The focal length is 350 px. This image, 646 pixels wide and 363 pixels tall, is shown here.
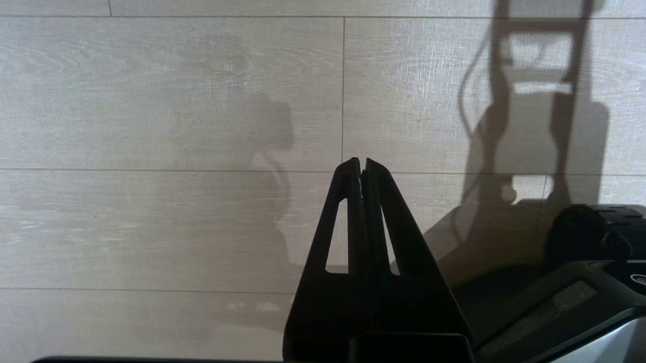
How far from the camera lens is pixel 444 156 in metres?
0.465

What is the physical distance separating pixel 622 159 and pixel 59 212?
2.622 ft

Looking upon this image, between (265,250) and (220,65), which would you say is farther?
(265,250)

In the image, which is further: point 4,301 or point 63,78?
point 4,301

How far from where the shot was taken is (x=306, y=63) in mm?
436

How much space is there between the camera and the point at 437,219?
493mm

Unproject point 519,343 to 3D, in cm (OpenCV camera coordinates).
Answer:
(17.5, 14.4, 29.9)

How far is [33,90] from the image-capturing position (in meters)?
0.461

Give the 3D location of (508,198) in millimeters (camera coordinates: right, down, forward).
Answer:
(261, 24, 479)

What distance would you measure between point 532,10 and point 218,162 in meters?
0.437

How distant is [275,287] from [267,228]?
9.9 centimetres

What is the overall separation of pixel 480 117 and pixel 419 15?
15.0 centimetres

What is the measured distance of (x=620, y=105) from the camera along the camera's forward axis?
0.434 metres

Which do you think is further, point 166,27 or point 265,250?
point 265,250

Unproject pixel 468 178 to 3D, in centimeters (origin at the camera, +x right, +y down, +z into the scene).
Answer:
(20.1, -0.4, 47.3)

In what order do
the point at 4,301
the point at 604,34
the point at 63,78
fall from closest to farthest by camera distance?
1. the point at 604,34
2. the point at 63,78
3. the point at 4,301

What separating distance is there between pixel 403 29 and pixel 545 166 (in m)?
0.267

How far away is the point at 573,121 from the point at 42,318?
85.5cm

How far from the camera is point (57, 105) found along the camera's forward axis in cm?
46.6

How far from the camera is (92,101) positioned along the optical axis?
0.462 metres

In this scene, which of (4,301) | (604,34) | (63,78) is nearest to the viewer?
(604,34)

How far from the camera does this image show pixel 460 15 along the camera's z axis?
41.2 cm

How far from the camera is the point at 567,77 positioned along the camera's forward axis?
0.427 m
